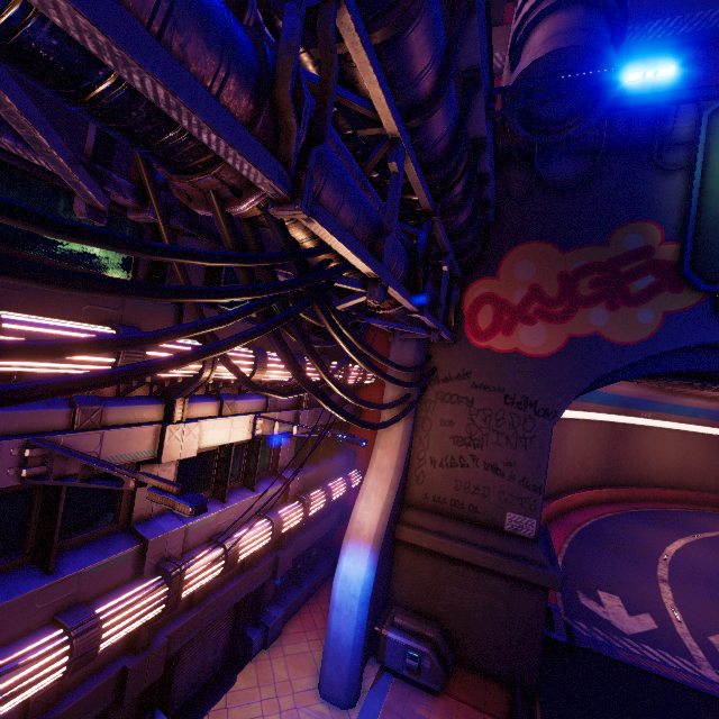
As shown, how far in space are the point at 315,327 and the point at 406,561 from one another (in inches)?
356

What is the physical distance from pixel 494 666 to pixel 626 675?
5.48 m

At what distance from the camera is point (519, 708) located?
924cm

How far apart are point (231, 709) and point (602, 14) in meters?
20.3

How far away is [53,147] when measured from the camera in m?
2.45

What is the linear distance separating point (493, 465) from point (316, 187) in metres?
11.4

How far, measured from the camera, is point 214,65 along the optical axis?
2.59 m

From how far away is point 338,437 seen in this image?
341 inches

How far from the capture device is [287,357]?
4816mm

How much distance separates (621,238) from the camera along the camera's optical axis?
11570 millimetres

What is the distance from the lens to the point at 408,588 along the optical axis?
12.9m

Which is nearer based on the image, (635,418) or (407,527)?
(407,527)

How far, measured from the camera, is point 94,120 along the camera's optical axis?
265 cm

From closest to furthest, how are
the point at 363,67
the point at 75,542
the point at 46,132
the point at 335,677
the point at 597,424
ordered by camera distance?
the point at 46,132, the point at 363,67, the point at 75,542, the point at 335,677, the point at 597,424

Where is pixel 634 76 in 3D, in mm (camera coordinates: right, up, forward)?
(5259, 5409, 6883)

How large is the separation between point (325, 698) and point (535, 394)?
11.0 meters

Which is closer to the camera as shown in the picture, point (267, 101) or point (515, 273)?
point (267, 101)

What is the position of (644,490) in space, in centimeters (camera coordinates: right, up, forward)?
(2929, -1346, 3697)

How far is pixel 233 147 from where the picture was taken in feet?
8.13

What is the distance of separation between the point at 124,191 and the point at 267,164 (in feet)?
6.35

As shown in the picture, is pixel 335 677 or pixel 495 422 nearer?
pixel 335 677

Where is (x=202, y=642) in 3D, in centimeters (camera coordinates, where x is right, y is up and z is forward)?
(-426, -768, 977)

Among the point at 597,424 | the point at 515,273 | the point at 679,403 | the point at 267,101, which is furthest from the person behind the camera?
the point at 679,403
